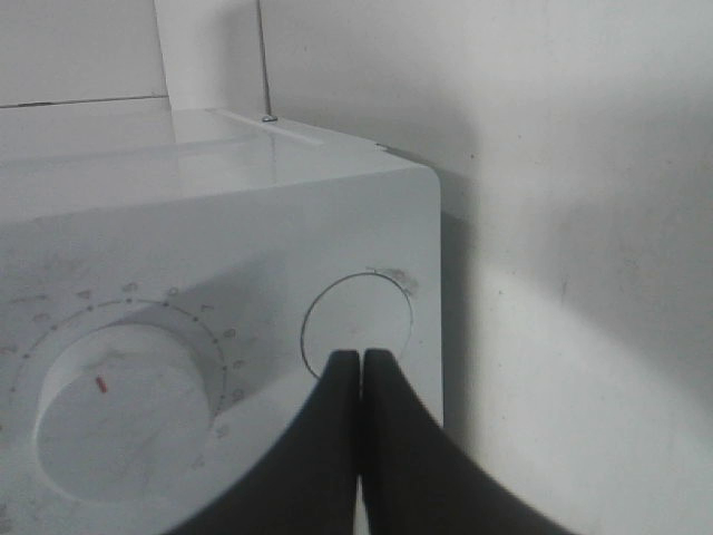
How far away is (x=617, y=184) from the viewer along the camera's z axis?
0.410 feet

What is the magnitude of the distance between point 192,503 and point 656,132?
0.147 meters

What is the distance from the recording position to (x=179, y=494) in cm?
15.1

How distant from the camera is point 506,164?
16.0cm

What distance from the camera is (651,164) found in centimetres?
11.6

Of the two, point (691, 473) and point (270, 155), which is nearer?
point (691, 473)

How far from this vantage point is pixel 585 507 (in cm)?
15.2

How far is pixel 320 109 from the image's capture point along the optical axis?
0.300m

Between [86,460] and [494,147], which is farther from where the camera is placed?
[494,147]

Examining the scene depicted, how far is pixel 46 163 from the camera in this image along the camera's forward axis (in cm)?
18.2

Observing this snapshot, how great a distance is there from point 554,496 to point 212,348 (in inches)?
4.25

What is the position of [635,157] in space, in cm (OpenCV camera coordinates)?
(5.9, -1.9, 12.0)

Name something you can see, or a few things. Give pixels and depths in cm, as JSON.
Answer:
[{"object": "round button", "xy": [357, 315], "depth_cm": 15.9}]

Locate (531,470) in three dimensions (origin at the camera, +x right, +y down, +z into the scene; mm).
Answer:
(54, 69, 172)

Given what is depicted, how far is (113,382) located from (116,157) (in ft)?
0.321

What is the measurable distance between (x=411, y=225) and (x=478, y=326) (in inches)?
1.95

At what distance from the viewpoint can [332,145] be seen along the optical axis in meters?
0.209
